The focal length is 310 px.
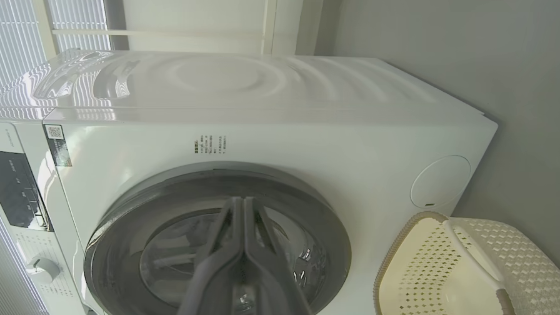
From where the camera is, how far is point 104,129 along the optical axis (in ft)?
1.329

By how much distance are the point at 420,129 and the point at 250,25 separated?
1023 millimetres

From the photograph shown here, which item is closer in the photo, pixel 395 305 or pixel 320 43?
pixel 395 305

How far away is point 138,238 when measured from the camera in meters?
0.487

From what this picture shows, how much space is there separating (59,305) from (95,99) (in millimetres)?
466

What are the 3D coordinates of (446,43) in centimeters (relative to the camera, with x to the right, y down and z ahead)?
(34.0, -23.5, 70.2)

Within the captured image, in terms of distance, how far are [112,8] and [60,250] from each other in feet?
3.516

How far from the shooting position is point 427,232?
565 mm

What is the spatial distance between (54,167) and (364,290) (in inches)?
25.79

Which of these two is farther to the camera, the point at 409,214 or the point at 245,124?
the point at 409,214

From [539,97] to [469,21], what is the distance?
22.0 centimetres

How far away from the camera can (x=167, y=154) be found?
0.445 metres

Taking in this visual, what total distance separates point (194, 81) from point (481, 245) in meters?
0.540

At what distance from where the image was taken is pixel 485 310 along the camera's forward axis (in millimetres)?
577

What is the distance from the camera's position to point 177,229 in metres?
0.512

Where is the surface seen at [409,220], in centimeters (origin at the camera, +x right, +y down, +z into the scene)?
(22.2, 11.0, 56.0)

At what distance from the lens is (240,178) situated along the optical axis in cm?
45.3

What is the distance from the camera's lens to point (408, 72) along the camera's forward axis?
0.823 meters

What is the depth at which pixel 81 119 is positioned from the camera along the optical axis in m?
0.397

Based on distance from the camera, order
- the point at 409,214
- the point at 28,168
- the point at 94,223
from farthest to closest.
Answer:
the point at 409,214
the point at 94,223
the point at 28,168

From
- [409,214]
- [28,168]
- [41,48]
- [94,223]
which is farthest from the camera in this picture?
[41,48]

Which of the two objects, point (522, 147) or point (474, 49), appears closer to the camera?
point (522, 147)

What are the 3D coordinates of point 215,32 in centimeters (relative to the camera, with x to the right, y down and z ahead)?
(-27.5, -52.8, 131.4)
